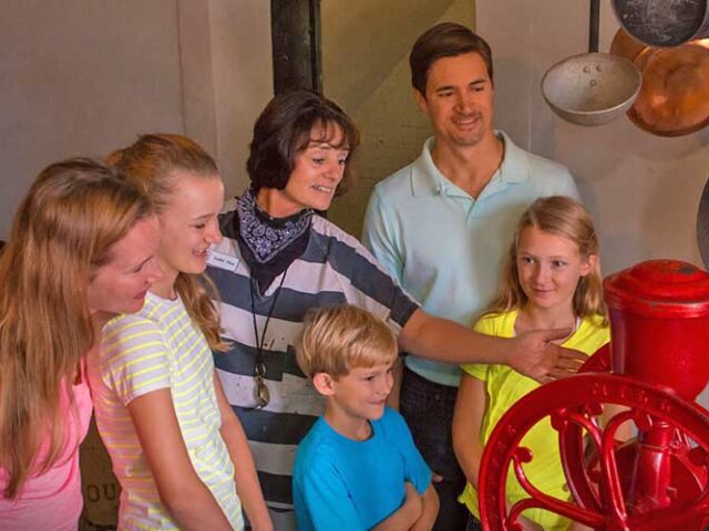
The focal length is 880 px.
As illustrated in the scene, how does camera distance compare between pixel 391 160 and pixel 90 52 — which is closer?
pixel 90 52

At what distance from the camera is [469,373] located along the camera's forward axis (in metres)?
1.95

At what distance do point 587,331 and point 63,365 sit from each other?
1095 mm

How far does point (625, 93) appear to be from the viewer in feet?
6.61

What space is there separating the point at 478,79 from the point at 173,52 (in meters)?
1.56

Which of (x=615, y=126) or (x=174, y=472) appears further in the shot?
(x=615, y=126)

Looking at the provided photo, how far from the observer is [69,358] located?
138cm

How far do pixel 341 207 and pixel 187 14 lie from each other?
1.39 meters

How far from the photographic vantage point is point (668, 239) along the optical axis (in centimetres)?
232

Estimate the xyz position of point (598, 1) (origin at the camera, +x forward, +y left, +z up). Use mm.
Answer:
(1997, -554, 599)

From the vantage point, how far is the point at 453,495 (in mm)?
2157

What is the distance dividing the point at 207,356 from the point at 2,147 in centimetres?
248

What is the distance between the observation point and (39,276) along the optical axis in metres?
1.33

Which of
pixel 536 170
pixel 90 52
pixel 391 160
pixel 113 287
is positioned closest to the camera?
pixel 113 287

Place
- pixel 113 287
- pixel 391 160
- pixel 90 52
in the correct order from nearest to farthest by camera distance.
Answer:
pixel 113 287
pixel 90 52
pixel 391 160

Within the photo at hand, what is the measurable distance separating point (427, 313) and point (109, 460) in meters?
1.26

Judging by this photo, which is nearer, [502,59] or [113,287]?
[113,287]

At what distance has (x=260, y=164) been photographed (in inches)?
71.1

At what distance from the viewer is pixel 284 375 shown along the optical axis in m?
1.87

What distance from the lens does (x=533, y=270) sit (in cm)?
189

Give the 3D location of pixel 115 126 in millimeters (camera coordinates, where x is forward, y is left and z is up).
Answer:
(3428, 939, 547)

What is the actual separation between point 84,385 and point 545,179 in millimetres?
1158

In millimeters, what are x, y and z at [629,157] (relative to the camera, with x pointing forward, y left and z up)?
(2344, -732, 287)
